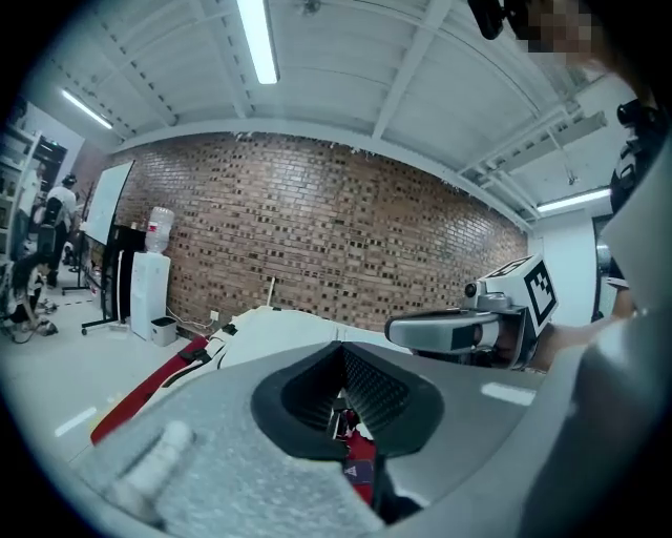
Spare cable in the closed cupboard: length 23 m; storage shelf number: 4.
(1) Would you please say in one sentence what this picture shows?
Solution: It shows a gripper's view of a brick-walled room, with a second device bearing a marker cube on the right and people in the background on the left.
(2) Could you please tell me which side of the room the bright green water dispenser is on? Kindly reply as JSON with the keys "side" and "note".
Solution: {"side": "left", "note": "The water dispenser is white, not bright green."}
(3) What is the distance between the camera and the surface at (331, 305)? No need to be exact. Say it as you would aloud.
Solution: One hundred forty-four centimetres.
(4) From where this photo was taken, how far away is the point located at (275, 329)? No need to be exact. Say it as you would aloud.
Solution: Forty centimetres.
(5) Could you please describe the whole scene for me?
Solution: This is a wide, fisheye view of an indoor room with a brick wall, a white ceiling and bright strip lights. A gripper with dark, textured jaws is in the foreground, and another device with a black-and-white marker cube is on the right. On the left there are a water dispenser, a whiteboard on a stand and a few people in the background.
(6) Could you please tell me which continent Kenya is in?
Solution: Kenya is in Africa.
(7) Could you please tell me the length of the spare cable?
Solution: It is 23 m.
